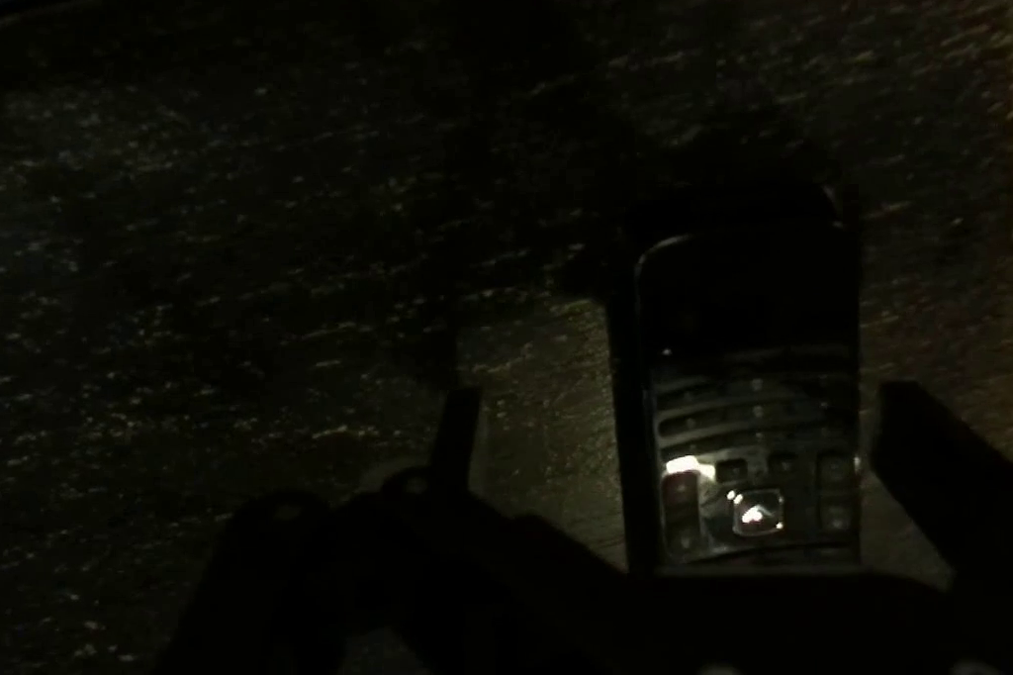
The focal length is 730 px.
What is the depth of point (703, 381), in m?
0.16
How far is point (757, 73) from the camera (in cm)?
16.7
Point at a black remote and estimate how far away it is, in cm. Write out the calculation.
Pixel: (737, 339)
Edge pixels: (618, 397), (856, 387)
Size in the image = √((856 - 618)² + (397 - 387)²) = 238 px
Actual size ≈ 5.3 cm
Distance from the camera = focal length × actual size / size in the image = 730 × 5.3 / 238 = 16.3 cm
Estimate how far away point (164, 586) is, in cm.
18.8
